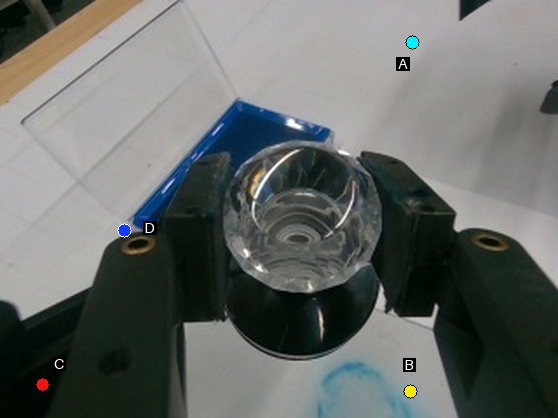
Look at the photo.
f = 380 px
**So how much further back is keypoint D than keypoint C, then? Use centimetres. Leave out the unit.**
19.9

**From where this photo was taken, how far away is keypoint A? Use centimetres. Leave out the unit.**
36.7

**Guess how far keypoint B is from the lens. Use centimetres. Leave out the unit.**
19.3

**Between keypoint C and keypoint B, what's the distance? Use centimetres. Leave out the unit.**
18.1

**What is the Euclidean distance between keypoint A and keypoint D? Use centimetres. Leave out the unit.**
31.4

